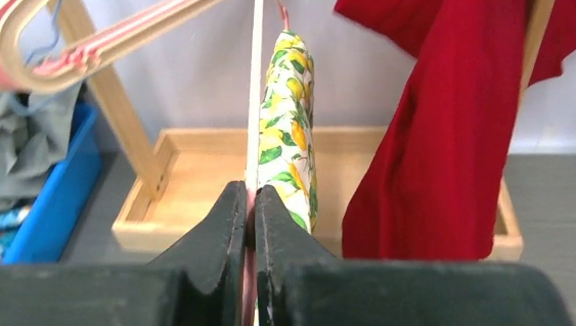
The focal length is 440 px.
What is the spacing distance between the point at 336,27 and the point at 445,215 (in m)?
0.432

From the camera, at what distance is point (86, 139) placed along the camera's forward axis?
74.8 cm

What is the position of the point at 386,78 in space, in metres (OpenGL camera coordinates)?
(0.157, 0.137, -0.719)

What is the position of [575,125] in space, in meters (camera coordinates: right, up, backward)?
(0.458, 0.061, -0.731)

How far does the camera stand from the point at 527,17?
1.427 feet

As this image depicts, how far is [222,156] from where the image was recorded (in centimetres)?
81.8

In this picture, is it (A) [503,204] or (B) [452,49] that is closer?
(B) [452,49]

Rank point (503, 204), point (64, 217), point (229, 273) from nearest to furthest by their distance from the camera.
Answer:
1. point (229, 273)
2. point (503, 204)
3. point (64, 217)

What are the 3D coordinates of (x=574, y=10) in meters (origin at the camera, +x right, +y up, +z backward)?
(0.362, 0.193, -0.570)

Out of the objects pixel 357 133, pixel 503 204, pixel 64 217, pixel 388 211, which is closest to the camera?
pixel 388 211

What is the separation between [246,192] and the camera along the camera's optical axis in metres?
0.133

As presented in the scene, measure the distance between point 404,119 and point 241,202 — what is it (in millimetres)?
243

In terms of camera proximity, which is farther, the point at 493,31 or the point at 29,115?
the point at 29,115

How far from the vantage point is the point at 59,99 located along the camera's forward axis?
0.673m

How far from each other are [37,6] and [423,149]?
0.315 metres

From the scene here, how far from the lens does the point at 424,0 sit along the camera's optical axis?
0.376m

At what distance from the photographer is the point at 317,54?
70.3 centimetres

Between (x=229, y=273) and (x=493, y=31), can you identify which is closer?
(x=229, y=273)

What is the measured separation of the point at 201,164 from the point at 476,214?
568 mm

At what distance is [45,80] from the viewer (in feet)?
1.184

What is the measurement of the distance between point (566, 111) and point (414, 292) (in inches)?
31.85

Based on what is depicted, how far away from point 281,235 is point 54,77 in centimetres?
34.8

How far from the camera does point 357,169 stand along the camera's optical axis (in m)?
0.763
